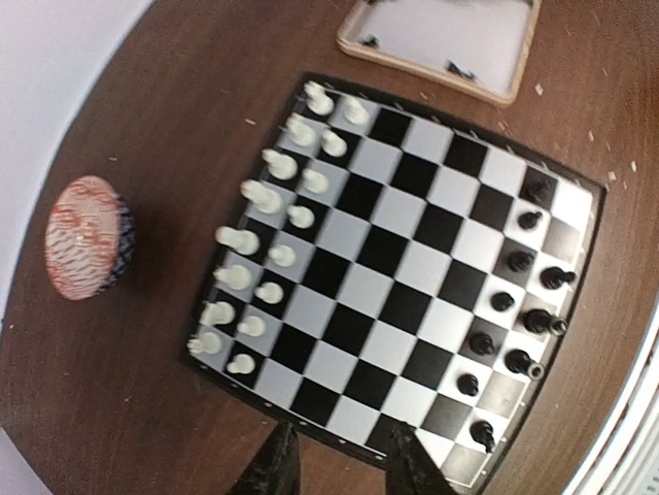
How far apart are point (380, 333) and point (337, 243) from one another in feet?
0.241

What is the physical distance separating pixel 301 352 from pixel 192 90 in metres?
0.289

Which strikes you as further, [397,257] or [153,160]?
[153,160]

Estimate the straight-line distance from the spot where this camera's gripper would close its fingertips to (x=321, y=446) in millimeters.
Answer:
198

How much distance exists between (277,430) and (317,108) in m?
0.249

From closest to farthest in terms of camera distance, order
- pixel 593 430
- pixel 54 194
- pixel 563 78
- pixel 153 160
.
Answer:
pixel 593 430 < pixel 563 78 < pixel 153 160 < pixel 54 194

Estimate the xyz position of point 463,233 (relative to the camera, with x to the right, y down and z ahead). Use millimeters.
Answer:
(92, -18, 243)

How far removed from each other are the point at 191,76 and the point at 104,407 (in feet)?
1.247

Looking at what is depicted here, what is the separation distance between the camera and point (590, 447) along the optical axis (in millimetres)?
219

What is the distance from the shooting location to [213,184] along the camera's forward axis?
0.302 m

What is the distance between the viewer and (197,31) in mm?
332

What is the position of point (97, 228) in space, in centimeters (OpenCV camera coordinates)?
(-25.7, -3.1, 30.8)

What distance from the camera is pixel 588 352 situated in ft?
0.757

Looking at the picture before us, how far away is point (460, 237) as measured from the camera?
0.799 feet

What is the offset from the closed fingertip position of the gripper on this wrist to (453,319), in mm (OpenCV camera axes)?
(82, -9, 145)

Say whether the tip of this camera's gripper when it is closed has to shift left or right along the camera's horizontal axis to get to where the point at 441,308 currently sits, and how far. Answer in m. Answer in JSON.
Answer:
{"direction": "right", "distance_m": 0.073}

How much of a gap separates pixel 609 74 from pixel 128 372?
583 mm

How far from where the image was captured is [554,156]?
25.1 centimetres

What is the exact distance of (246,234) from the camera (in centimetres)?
26.3

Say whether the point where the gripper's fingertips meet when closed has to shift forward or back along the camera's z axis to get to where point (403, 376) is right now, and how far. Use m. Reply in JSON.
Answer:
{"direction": "forward", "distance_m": 0.147}

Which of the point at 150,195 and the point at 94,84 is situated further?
the point at 94,84

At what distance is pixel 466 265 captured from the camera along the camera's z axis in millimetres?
241

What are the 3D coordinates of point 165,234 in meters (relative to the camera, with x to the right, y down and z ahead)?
(-0.167, -0.022, 0.306)

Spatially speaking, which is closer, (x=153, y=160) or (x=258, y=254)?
(x=258, y=254)

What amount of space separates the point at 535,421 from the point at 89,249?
1.506 feet

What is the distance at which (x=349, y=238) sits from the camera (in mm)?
257

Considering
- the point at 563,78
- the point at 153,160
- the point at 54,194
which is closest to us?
the point at 563,78
